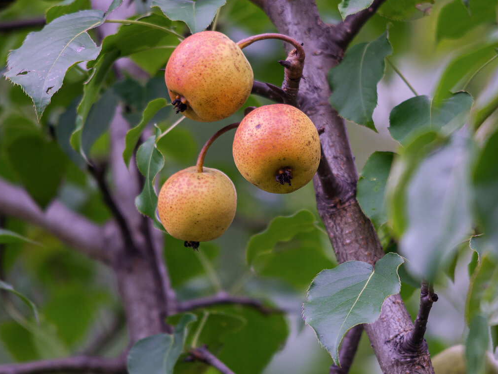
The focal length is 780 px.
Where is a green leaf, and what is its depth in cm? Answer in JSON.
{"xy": [437, 209], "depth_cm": 24.2}
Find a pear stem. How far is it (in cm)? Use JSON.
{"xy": [273, 37], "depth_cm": 36.1}
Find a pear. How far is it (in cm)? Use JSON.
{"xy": [208, 76], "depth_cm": 35.1}
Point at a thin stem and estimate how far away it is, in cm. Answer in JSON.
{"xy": [145, 24], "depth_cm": 39.9}
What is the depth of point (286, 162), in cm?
35.4
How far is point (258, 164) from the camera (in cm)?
35.8
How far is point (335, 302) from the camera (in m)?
0.35
